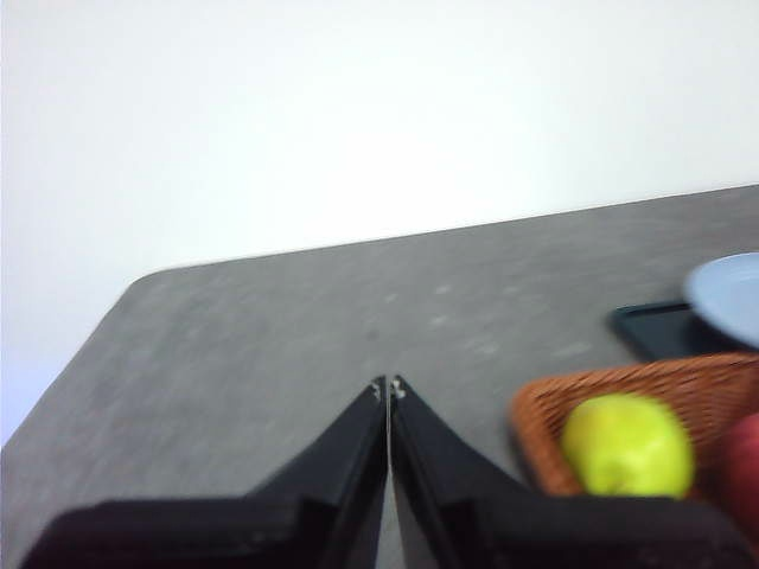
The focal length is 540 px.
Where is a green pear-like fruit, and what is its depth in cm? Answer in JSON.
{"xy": [626, 446], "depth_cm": 30.0}
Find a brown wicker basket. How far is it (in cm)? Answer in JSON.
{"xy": [640, 387], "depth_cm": 38.0}
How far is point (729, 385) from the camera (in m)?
0.380
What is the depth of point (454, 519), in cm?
6.7
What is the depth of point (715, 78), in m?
0.757
